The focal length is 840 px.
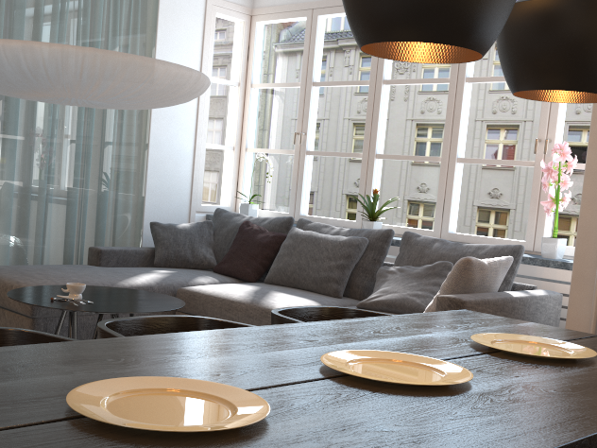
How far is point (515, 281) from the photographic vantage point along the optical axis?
4966 millimetres

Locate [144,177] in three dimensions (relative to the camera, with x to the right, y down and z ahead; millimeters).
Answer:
(-1176, -355, 6406)

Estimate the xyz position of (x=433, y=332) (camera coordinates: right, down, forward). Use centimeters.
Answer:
(42, 34, 260)

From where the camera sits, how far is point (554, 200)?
199 inches

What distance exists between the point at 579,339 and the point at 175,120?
4.44m

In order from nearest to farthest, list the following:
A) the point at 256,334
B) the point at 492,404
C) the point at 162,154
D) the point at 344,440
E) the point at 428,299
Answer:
the point at 344,440, the point at 492,404, the point at 256,334, the point at 428,299, the point at 162,154

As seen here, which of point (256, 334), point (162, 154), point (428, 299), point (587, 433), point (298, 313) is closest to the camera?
point (587, 433)

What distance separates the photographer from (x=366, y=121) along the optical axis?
243 inches

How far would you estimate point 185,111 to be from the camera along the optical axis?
261 inches

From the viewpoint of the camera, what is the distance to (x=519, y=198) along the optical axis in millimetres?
61585

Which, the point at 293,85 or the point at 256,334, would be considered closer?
the point at 256,334

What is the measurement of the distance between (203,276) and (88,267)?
0.77 meters

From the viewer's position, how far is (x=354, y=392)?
5.61 feet

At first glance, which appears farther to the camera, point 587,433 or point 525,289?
point 525,289

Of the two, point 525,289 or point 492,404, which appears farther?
point 525,289

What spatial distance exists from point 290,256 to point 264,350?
3.42 metres

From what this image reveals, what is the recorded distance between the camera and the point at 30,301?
373 cm

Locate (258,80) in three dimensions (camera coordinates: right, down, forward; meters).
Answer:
(-2.10, -7.43, 44.02)

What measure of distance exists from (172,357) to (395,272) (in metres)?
3.16

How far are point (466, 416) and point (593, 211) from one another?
2675 millimetres

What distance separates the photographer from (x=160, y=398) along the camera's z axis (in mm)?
1523

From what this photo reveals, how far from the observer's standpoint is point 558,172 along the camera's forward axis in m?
4.84

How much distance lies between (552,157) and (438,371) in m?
3.50
